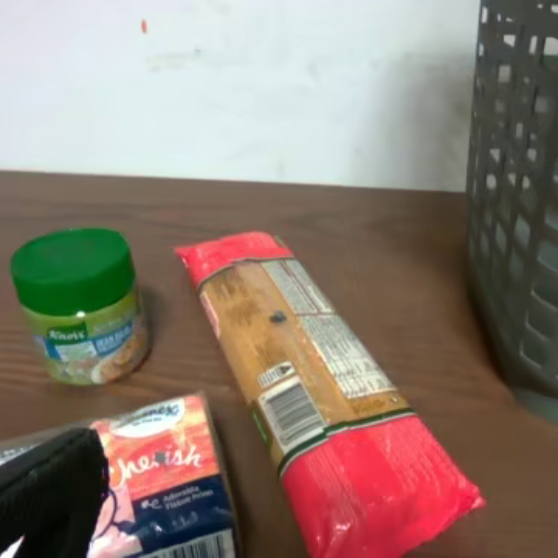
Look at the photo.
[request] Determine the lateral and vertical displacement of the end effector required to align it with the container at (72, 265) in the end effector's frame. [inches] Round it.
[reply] left: 6 inches / down: 2 inches
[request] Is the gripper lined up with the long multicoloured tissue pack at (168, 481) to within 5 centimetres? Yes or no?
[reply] no
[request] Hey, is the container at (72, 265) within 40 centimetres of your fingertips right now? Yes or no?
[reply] yes
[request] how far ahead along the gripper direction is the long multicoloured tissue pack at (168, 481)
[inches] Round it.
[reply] 3 inches
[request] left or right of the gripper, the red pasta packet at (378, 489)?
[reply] right
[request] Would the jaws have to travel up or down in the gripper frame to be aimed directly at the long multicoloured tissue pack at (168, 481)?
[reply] down
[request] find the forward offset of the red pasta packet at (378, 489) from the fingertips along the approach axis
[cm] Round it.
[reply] 10 centimetres
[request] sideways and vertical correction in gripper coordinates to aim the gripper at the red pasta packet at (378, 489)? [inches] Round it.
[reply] right: 1 inch and down: 5 inches
